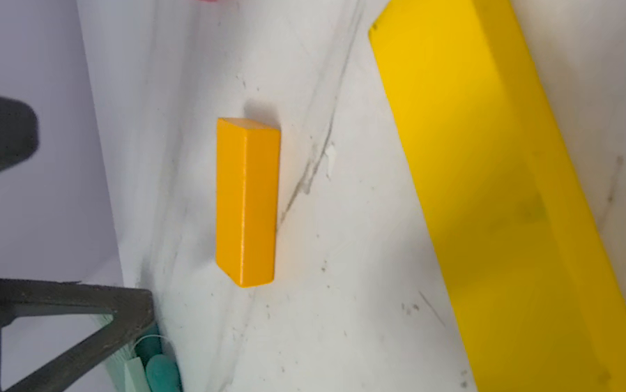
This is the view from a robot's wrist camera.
Q1. Depth check: is pixel x=358, y=387 in front of pixel x=530, y=118 from the camera's point of view?
a) Yes
b) No
A1. b)

Q2. between pixel x=418, y=359 and pixel x=180, y=171 which is further from camera
a) pixel x=418, y=359
b) pixel x=180, y=171
A2. b)

Q3. When you look at this photo, can you tell me which of the two, pixel x=268, y=209 or pixel x=596, y=327, is positioned farther away from the camera that took it?
a) pixel x=268, y=209
b) pixel x=596, y=327
A3. a)

Q4. If I'm looking through this camera, how far away is pixel x=611, y=135?
a) 7.9 cm
b) 14.7 cm
c) 27.2 cm
d) 50.2 cm
A4. a)

Q5. Give the 3D distance separating pixel x=596, y=327 and pixel x=530, y=118.
a) 0.9 cm
b) 1.8 cm
c) 3.7 cm
d) 7.5 cm
A5. c)

Q6. How far is it from pixel x=358, y=387 over to pixel x=268, y=209?
a) 7.6 cm
b) 3.6 cm
A6. a)

